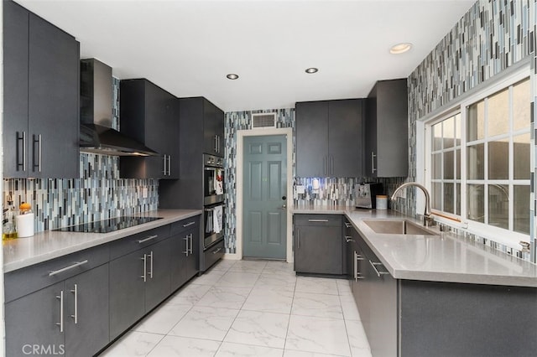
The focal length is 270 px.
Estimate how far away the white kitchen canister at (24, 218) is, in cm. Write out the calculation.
Endpoints: (25, 202), (25, 237)
Actual size ≈ 24.0 cm
Apparent size = 237 − 202 = 35 px
Distance = focal length × actual size ÷ apparent size = 270 × 24.0 ÷ 35 = 185.1 cm
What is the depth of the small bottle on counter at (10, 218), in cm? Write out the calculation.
Endpoints: (9, 200), (10, 239)
Actual size ≈ 25.1 cm
Apparent size = √((10 − 9)² + (239 − 200)²) = 39 px
Distance = focal length × actual size ÷ apparent size = 270 × 25.1 ÷ 39 = 173.8 cm
